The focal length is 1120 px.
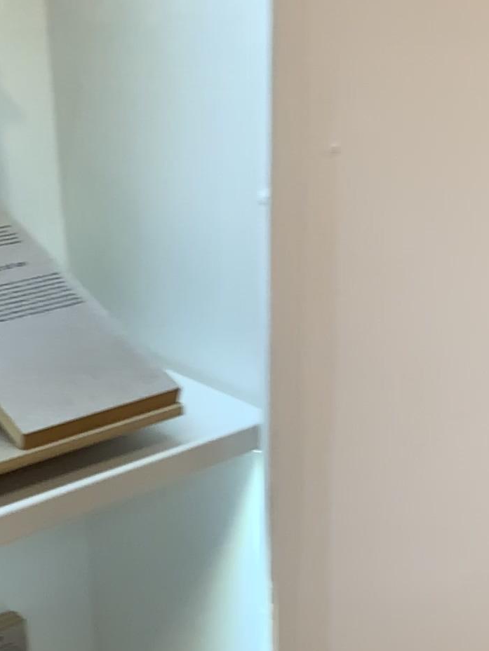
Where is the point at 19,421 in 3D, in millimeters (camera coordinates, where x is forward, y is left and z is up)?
(840, 171, -72)

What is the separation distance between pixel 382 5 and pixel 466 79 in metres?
0.14

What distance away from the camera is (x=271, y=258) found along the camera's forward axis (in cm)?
89

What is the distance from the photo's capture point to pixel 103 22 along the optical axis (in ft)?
3.49

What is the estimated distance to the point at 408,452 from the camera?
3.41 ft

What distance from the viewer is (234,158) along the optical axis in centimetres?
96

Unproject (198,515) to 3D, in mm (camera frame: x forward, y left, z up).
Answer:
(1122, 46, -193)

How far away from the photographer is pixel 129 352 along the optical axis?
3.04ft

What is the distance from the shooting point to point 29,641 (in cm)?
129

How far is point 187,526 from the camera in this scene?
114 centimetres

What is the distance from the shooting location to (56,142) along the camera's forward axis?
1.15 meters

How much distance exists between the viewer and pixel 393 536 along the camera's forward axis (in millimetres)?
1062

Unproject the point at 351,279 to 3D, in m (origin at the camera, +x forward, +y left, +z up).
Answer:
(0.95, -0.09, 0.04)
